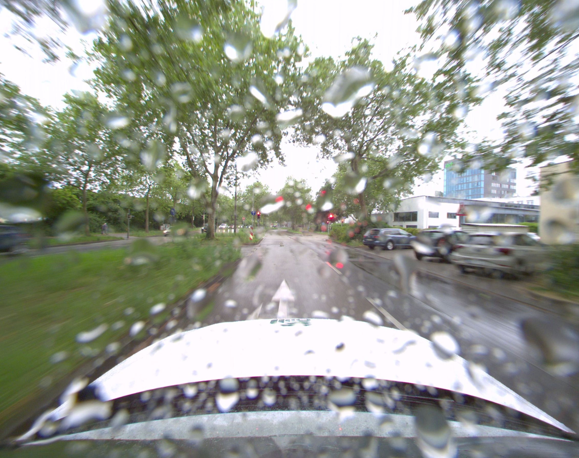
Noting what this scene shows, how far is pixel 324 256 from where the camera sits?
12.9m

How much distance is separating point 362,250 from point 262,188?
51583 mm

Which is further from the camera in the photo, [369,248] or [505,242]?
[369,248]

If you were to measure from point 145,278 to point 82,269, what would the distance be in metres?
1.68

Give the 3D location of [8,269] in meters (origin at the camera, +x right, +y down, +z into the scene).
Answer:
(-8.33, 1.18, 7.29)

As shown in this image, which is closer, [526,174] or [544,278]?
[544,278]

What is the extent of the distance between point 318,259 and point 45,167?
22895 millimetres

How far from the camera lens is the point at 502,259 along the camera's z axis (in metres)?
7.55

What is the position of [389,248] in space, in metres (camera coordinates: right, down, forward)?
(6.71, 1.26, 16.83)

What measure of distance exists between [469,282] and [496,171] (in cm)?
671

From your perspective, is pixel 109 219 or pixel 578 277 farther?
pixel 109 219

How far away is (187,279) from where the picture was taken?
235 inches

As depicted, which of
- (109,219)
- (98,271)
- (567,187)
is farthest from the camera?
(109,219)

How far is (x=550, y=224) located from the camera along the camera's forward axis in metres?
21.4

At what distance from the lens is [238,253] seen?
10615 mm

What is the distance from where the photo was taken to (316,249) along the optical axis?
16421 mm

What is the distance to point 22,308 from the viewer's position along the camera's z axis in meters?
3.63

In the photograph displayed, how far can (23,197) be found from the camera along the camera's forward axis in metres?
22.2

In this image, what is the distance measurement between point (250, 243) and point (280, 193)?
4265 centimetres

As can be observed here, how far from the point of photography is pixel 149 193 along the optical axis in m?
36.4

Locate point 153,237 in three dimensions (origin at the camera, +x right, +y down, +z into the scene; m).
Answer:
(-19.13, 1.16, 34.60)

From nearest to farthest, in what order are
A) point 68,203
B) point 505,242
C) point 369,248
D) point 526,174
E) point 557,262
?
point 557,262 < point 505,242 < point 526,174 < point 369,248 < point 68,203

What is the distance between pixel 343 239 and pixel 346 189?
33.9 metres
